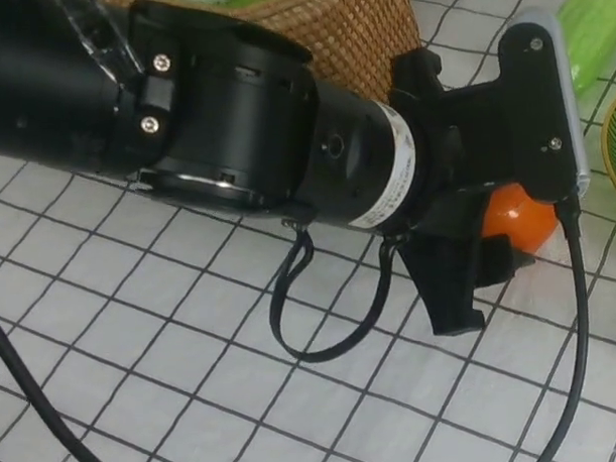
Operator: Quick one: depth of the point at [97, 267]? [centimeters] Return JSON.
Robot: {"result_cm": 64.4}
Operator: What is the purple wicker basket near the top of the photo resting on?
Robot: The basket is tan, not purple; it's on a white checked surface.
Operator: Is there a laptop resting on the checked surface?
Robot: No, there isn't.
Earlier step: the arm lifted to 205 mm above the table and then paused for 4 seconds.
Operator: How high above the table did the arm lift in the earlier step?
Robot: 205 mm
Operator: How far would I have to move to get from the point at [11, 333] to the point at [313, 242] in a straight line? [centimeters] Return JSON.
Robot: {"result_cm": 20.4}
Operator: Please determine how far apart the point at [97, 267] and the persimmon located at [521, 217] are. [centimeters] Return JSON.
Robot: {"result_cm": 29.8}
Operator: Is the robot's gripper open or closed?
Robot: The gripper is open, with its jaws apart around an object.
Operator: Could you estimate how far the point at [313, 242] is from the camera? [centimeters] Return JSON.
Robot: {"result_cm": 60.2}
